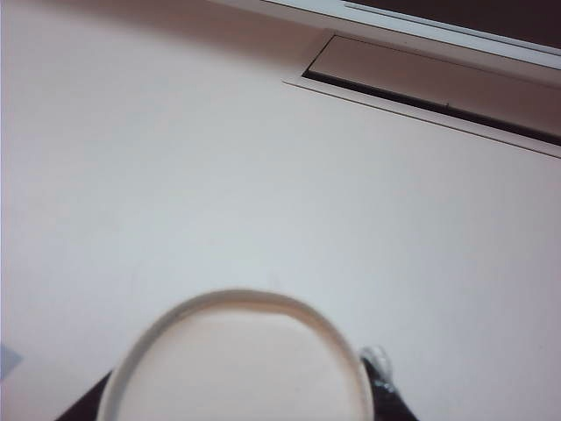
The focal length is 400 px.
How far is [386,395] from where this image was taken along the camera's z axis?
84mm

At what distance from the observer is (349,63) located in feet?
1.188

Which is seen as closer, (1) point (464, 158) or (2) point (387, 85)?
(1) point (464, 158)

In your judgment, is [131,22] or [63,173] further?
[131,22]

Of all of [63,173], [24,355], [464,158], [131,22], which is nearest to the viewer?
[24,355]

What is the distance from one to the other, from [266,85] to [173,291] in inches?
7.81

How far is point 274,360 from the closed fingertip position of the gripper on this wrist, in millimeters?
13

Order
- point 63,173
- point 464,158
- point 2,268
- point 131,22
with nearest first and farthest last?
point 2,268, point 63,173, point 464,158, point 131,22

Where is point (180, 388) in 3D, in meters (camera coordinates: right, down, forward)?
(-0.021, 0.036, 0.081)

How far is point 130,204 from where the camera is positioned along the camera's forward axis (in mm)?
227

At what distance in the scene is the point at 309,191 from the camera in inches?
9.68

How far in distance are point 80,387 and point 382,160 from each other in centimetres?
21.3

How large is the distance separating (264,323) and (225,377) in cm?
1.5

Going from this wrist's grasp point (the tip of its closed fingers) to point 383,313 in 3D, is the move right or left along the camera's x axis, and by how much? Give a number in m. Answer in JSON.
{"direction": "right", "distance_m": 0.056}

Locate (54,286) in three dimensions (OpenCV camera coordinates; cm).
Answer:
(-10.9, 3.6, 18.9)

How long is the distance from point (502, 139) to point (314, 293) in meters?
0.202

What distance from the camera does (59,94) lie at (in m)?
0.296

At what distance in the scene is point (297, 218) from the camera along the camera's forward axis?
0.230 m

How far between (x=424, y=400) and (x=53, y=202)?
8.40 inches

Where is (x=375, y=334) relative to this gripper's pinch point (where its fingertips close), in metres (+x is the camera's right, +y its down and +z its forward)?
(0.051, 0.021, 0.089)

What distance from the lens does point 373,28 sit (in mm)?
420

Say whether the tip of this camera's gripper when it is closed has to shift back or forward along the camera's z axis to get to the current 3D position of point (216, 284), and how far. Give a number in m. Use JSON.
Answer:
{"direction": "forward", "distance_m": 0.100}

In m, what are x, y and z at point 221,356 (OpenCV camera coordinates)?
(-0.014, 0.031, 0.085)

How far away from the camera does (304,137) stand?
0.284 metres

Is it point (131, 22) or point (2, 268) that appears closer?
point (2, 268)

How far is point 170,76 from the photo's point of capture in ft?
1.063

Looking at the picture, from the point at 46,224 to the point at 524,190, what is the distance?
288 millimetres
